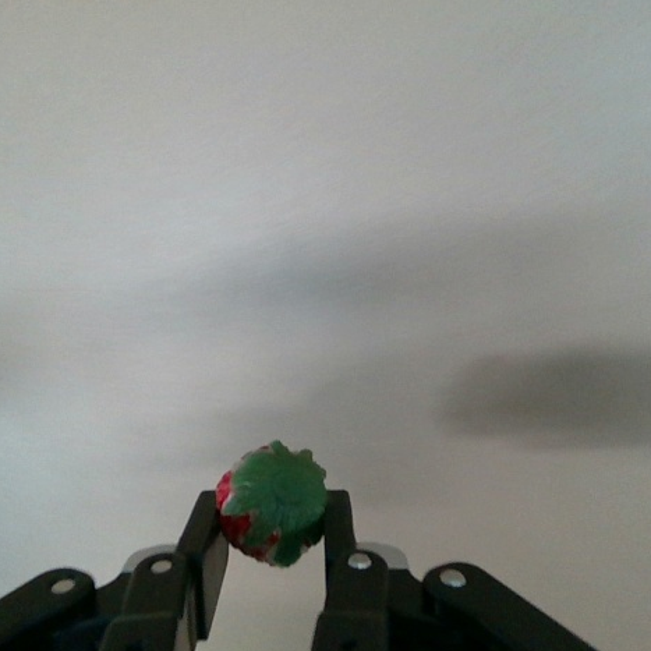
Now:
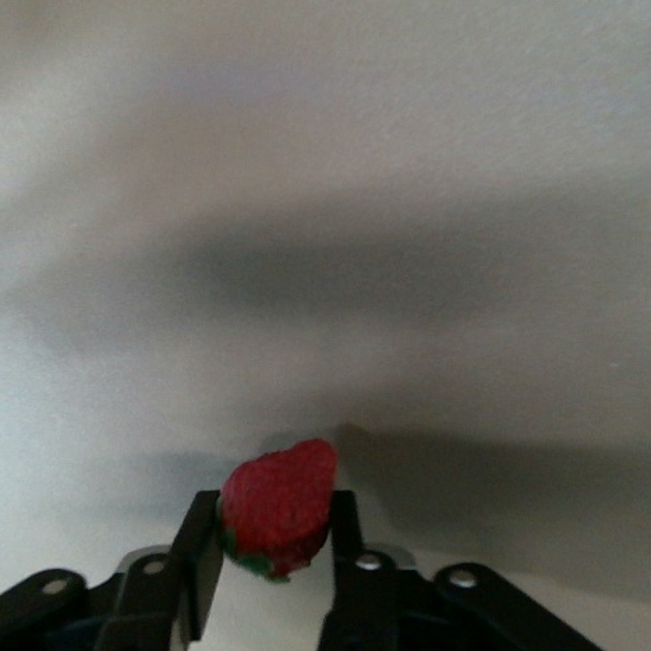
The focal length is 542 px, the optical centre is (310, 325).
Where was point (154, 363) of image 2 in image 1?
[116, 498]
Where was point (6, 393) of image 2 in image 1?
[25, 502]
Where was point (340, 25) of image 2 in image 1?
[199, 376]
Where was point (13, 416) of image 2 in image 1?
[28, 515]
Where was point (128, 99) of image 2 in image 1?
[106, 376]
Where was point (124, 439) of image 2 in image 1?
[98, 536]
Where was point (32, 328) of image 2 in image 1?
[46, 469]
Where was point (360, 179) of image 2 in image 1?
[211, 436]
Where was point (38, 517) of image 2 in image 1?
hidden
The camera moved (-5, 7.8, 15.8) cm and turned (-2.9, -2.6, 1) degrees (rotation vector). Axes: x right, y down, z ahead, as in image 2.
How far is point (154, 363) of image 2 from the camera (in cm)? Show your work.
Same point in image 1: (116, 498)
Lens distortion: small
Corrected for the turn = (116, 498) rotated by (2.9, 2.6, -1) degrees = (149, 469)
Shift in y = 469 - 363 = 106 px
Pixels from centre = 469 - 325 = 144 px
Depth = (focal length × move down - pixels from centre × move ahead) / shift = (542 × 7.8 - 144 × 15.8) / 106 = (4227.6 - 2275.2) / 106 = 1952.4 / 106 = 18.4 cm
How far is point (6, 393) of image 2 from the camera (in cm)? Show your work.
Same point in image 1: (25, 502)
Lens distortion: small
Corrected for the turn = (25, 502) rotated by (2.9, 2.6, -1) degrees = (62, 473)
Shift in y = 473 - 393 = 80 px
Pixels from centre = 473 - 325 = 148 px
Depth = (focal length × move down - pixels from centre × move ahead) / shift = (542 × 7.8 - 148 × 15.8) / 80 = (4227.6 - 2338.4) / 80 = 1889.2 / 80 = 23.6 cm
